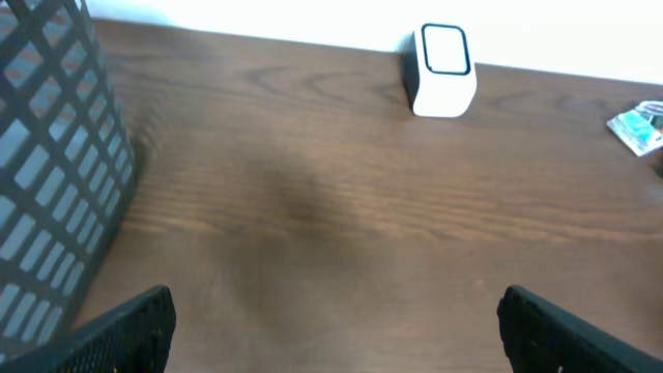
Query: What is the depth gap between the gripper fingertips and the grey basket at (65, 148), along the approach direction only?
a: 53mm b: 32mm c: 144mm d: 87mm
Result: c
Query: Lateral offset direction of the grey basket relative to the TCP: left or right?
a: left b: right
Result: a
